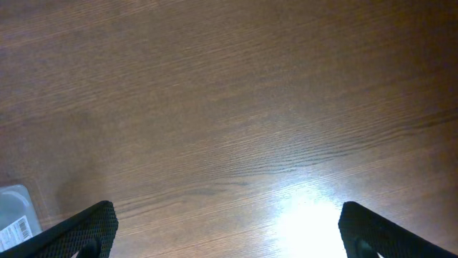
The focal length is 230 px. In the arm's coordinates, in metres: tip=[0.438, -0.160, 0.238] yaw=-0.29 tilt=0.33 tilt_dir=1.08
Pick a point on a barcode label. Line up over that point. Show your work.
Barcode label: at (16, 233)
Spot straight below the gripper: (215, 134)
Offset right in the picture ~ -0.257 m
Offset up in the picture ~ -0.124 m
Picture right, in the arm's axes = (cos(yaw), sin(yaw)) = (cos(-0.29), sin(-0.29)) = (0.958, -0.286)
Picture up, in the arm's axes = (-sin(yaw), cos(yaw)) = (0.286, 0.958)
Move = offset right * picture right + offset up * picture up = -0.257 * (0.958, -0.286) + (-0.124) * (0.286, 0.958) = (-0.282, -0.045) m
Goal = tip + move = (0.438, -0.160) + (-0.282, -0.045) = (0.156, -0.205) m
Distance to move = sqrt((-0.282)**2 + (-0.045)**2) = 0.286 m
Lined up already (within 0.02 m)? 0.286 >= 0.02, so no
